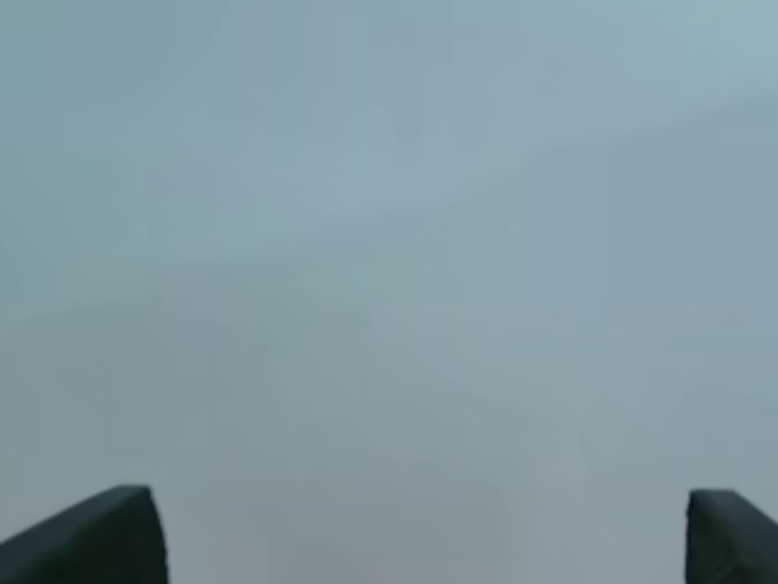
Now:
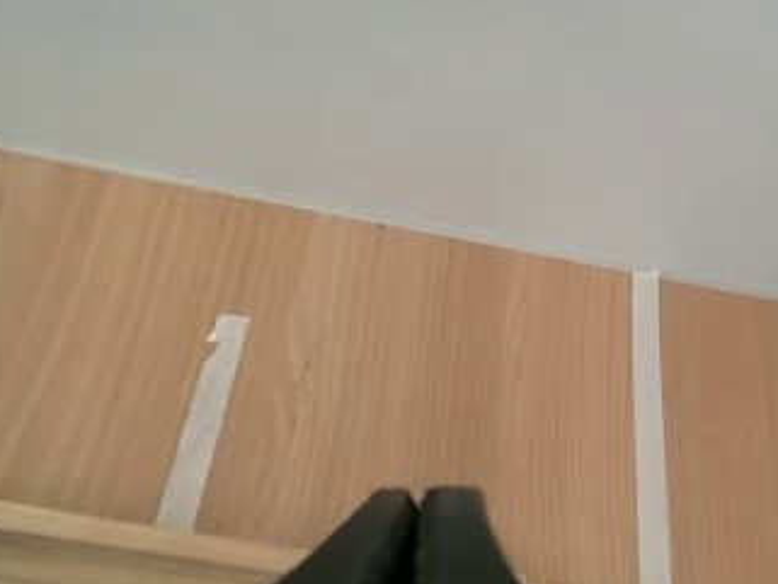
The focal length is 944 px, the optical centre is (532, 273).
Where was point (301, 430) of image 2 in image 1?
out of view
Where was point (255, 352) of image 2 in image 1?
out of view
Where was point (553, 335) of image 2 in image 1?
out of view
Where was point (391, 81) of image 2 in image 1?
out of view
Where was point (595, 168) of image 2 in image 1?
out of view
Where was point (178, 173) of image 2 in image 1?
out of view
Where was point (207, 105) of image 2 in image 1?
out of view
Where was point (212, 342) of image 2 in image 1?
out of view
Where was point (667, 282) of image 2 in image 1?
out of view
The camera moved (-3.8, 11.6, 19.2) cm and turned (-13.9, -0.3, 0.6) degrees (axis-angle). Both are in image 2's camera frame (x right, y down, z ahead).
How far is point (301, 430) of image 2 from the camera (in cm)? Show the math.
Same point in image 1: out of view, so can't triangulate
Depth ≈ 33.6 cm
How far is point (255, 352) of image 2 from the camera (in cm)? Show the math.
Same point in image 1: out of view, so can't triangulate
Depth ≈ 34.9 cm
